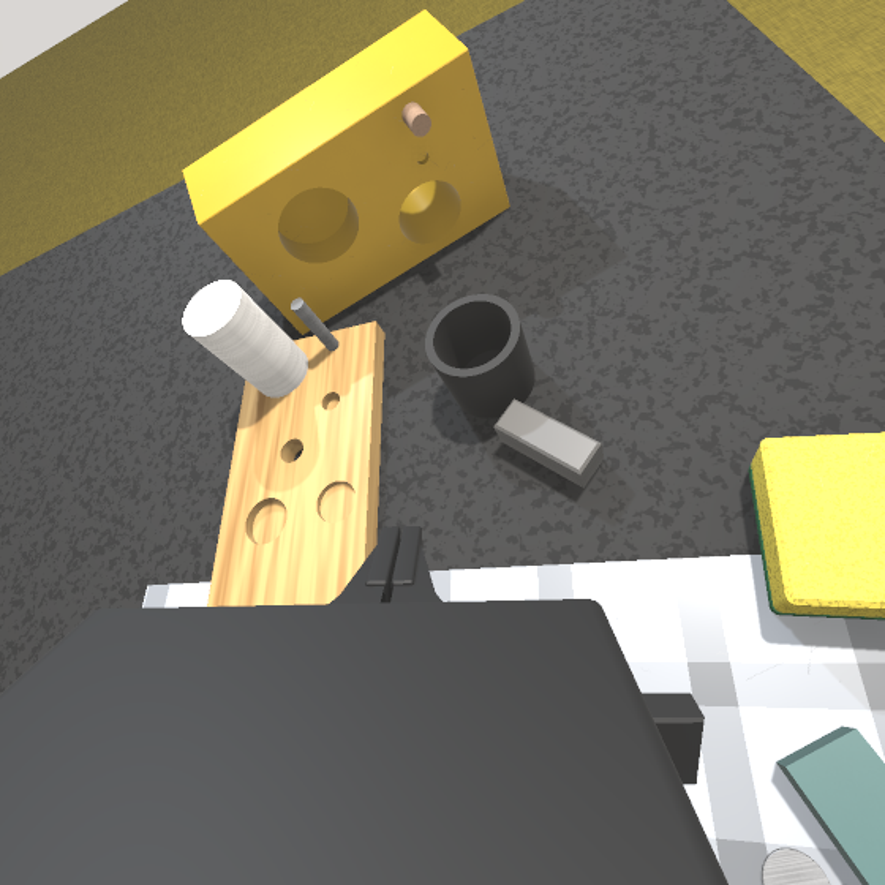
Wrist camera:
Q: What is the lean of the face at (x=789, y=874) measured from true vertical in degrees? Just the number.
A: 90
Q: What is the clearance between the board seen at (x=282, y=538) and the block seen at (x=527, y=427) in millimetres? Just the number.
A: 72
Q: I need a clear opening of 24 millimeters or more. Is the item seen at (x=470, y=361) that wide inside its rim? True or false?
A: true
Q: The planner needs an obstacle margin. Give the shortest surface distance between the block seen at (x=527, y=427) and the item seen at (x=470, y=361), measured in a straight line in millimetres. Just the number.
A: 5
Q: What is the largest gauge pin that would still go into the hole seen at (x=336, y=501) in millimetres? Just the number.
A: 24
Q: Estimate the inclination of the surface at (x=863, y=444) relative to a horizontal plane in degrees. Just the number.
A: 2
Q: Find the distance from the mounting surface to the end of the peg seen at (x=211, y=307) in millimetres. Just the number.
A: 66
